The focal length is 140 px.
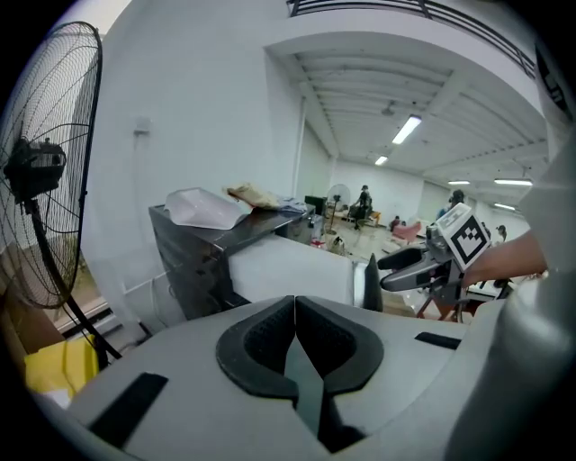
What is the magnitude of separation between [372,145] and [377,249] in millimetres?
3056

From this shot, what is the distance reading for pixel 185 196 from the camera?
0.254 metres

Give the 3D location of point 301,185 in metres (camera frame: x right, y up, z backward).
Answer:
(0.218, 0.930, -2.709)

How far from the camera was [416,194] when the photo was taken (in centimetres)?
404.0

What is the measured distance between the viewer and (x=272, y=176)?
1.570 meters

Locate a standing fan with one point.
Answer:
(45, 172)

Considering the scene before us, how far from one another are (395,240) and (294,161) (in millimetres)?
3237

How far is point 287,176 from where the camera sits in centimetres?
193.7

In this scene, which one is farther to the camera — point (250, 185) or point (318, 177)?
point (318, 177)

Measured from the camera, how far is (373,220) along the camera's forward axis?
474.3cm

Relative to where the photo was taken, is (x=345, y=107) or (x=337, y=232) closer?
(x=345, y=107)

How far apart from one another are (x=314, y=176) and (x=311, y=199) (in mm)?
1016

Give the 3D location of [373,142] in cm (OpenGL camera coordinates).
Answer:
(235.1, 250.2, -314.4)

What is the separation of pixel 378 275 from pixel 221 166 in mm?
1127

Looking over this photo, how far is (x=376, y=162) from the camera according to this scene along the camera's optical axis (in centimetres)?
423.1

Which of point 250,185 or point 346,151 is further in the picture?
point 346,151

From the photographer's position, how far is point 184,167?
0.669 meters

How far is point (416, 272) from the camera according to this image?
160 mm
